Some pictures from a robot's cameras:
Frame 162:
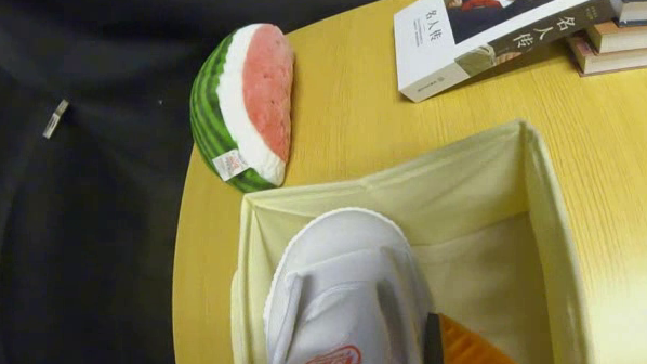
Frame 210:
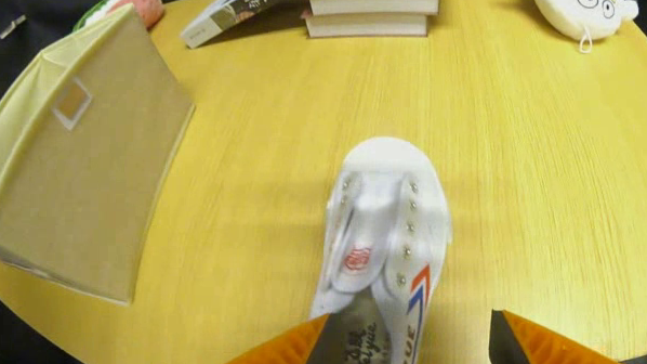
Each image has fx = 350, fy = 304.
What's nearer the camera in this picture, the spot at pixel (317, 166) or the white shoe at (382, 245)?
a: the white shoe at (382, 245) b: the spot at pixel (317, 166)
a
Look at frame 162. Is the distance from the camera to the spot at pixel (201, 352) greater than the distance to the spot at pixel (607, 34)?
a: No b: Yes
b
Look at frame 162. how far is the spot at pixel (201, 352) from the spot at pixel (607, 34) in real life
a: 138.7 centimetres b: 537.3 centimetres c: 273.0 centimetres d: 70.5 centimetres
d
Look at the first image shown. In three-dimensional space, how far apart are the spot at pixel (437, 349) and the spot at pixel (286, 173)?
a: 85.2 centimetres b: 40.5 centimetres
b
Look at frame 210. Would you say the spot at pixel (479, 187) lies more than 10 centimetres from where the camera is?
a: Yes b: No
a
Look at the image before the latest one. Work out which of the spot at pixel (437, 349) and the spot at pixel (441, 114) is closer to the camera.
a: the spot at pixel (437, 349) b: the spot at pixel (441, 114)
a
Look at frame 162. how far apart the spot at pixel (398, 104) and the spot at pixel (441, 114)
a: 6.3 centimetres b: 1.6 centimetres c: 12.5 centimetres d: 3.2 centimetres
a
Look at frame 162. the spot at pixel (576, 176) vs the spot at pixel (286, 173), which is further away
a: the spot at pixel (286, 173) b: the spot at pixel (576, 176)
a
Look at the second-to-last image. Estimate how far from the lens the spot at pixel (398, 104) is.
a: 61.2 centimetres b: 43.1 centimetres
b
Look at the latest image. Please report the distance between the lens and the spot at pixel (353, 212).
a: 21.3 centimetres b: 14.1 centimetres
a
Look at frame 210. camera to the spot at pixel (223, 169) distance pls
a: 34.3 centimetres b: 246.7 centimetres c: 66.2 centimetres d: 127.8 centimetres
a
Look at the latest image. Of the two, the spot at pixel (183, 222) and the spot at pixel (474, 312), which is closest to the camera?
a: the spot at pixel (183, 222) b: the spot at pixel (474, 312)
b
